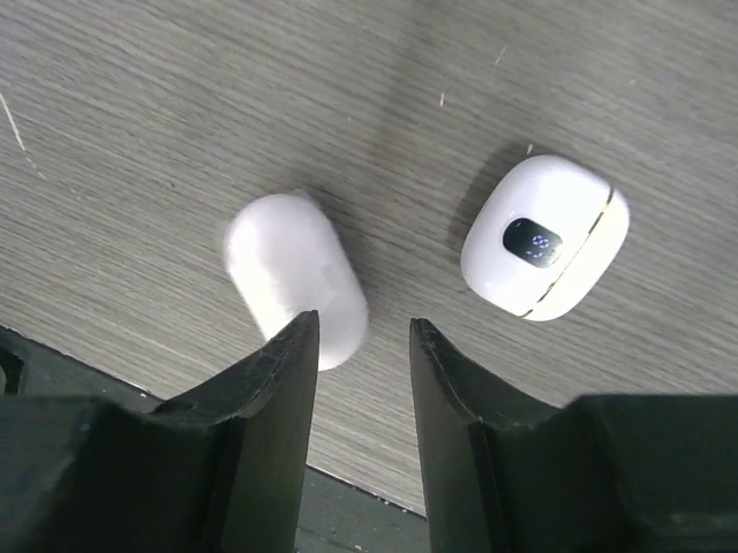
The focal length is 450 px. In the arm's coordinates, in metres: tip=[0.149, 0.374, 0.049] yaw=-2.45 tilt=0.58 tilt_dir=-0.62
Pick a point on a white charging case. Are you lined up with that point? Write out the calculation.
White charging case: at (549, 229)
Going straight down, the gripper lands at: (372, 306)
Error right in the picture ≈ 0.057 m
Error up in the picture ≈ 0.034 m
Picture right, in the arm's axes = (cos(yaw), sin(yaw)) = (cos(-2.45), sin(-2.45)) = (-0.770, -0.638)
Picture up, in the arm's axes = (-sin(yaw), cos(yaw)) = (0.638, -0.770)
Move = error right × picture right + error up × picture up = 0.057 × (-0.770, -0.638) + 0.034 × (0.638, -0.770) = (-0.022, -0.063) m
Target = tip + move = (0.149, 0.374) + (-0.022, -0.063) = (0.127, 0.311) m
Length of the move = √((-0.022)² + (-0.063)²) = 0.067 m
Lined up (within 0.02 m)? 0.067 ≥ 0.02, so no
